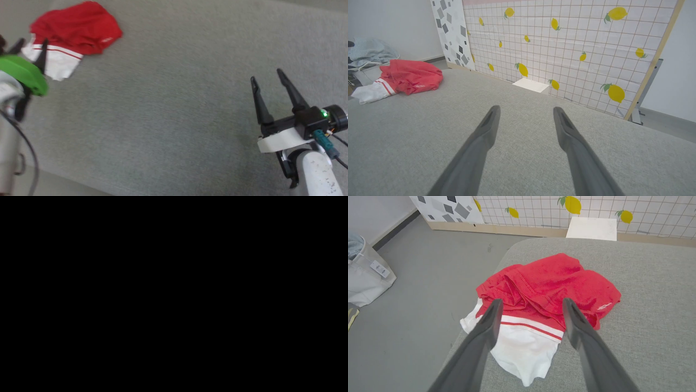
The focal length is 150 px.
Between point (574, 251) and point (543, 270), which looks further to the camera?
point (574, 251)

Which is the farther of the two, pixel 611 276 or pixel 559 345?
pixel 611 276

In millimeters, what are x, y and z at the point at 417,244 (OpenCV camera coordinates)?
(-835, -393, 1213)

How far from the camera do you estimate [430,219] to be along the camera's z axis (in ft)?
3.766

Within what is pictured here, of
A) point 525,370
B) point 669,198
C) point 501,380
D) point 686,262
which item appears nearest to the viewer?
point 525,370

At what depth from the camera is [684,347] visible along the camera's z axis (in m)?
0.184

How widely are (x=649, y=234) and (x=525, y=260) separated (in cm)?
74.6

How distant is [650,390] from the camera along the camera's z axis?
170mm

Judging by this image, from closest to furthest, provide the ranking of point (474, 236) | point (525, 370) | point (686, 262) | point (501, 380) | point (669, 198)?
point (525, 370) → point (501, 380) → point (686, 262) → point (669, 198) → point (474, 236)

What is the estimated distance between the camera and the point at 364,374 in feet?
2.279

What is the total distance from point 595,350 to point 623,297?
0.726 feet

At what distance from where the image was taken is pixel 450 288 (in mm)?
871

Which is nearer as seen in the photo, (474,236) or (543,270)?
(543,270)

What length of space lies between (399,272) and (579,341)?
132.7cm

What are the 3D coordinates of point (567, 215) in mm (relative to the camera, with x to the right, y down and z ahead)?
(239, -412, 777)

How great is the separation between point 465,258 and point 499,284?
0.860 m

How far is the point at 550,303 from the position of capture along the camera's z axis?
0.745 ft

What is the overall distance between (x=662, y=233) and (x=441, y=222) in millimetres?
1391

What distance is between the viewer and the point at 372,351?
29.66 inches

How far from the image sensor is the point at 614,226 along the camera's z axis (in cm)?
67.9

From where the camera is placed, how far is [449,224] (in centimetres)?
113.3

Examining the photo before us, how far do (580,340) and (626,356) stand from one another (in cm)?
17.3

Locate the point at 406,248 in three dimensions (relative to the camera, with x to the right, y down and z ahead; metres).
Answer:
(-0.928, -0.362, 1.214)
